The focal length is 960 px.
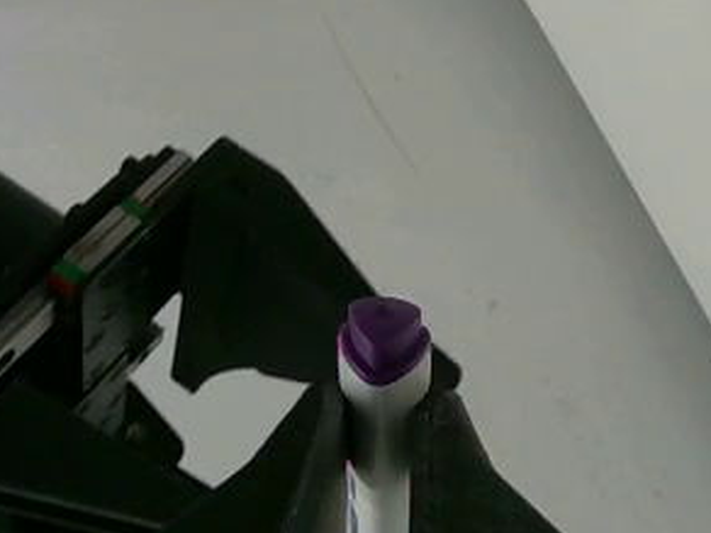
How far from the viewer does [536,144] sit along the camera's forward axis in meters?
0.82

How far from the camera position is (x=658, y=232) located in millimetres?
801

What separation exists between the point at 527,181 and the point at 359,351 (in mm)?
710

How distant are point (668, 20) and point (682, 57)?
2.3 centimetres

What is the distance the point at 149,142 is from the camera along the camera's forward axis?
2.794ft

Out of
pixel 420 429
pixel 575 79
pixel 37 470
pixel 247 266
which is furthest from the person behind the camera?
pixel 575 79

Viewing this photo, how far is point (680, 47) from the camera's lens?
550 millimetres

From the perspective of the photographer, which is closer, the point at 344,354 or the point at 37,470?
the point at 344,354

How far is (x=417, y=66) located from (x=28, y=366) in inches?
26.23

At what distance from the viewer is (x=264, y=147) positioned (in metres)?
0.84

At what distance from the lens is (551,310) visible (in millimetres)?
798

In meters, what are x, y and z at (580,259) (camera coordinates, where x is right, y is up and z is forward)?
(0.192, 0.006, 0.804)

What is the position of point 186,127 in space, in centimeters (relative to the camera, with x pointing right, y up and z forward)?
(-14.7, 12.1, 85.1)

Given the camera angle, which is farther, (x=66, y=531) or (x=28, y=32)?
(x=28, y=32)

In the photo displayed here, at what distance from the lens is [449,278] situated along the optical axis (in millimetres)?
809

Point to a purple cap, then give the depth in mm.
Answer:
(385,339), 130 mm

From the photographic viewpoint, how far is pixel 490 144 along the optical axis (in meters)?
0.83

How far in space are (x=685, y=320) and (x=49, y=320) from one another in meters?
0.67
